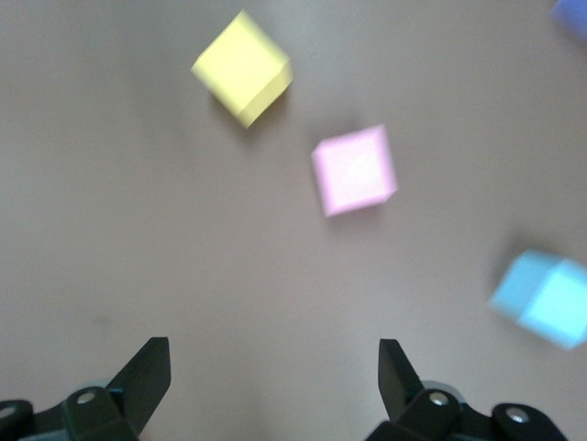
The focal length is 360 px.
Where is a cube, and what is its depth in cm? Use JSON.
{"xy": [541, 293], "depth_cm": 32.9}
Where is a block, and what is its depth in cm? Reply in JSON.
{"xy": [243, 68], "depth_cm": 32.2}
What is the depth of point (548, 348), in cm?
39.2
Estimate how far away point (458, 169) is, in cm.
38.2
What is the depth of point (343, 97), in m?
0.38
